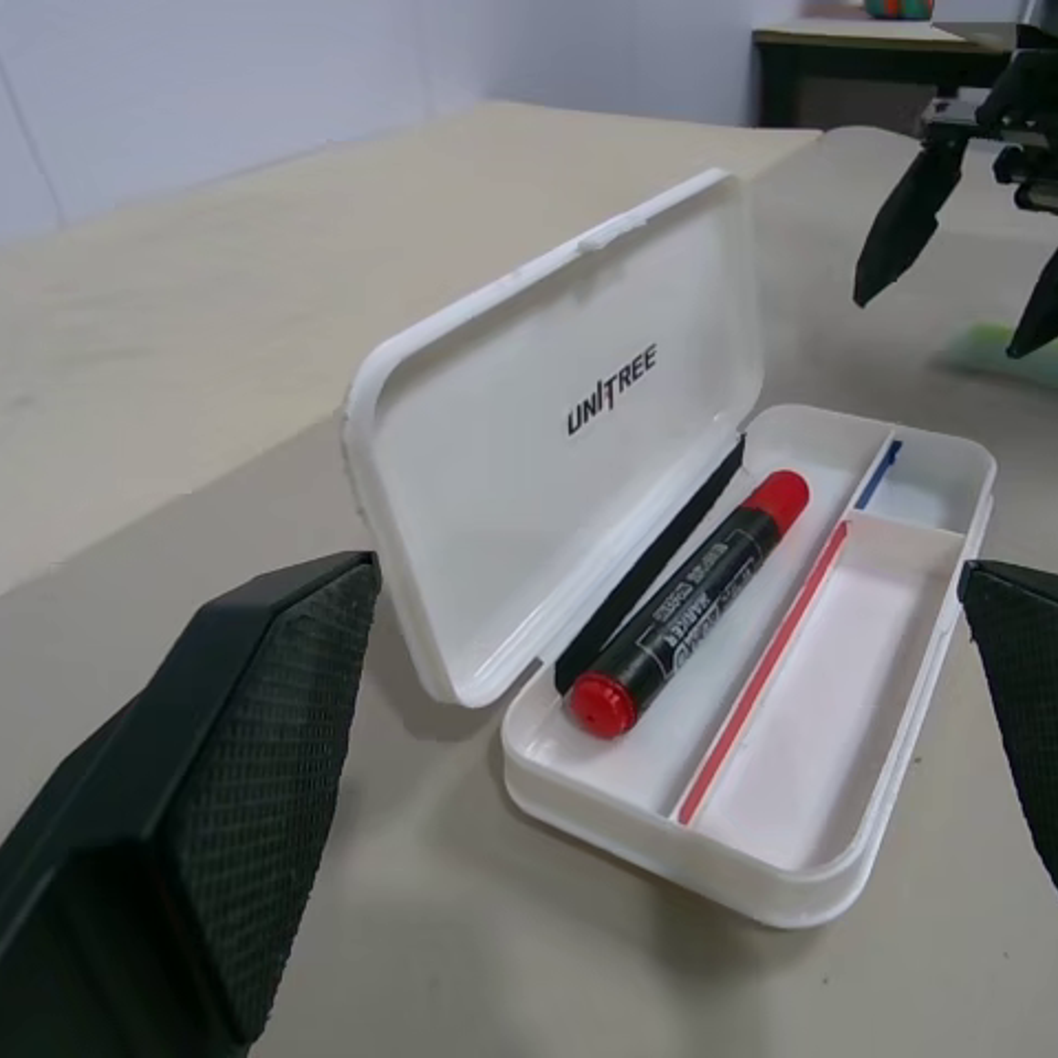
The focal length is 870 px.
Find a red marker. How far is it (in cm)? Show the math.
Position in the image: (697, 598)
Endpoints: (667, 582), (713, 620)
Size in pixels = √((713 − 667)² + (620 − 582)²) = 60 px
Real size ≈ 1.6 cm
Depth = focal length × real size / size in pixels = 870 × 1.6 / 60 = 23.2 cm
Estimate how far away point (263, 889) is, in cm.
6.9
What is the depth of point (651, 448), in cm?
26.0
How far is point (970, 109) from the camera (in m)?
0.310
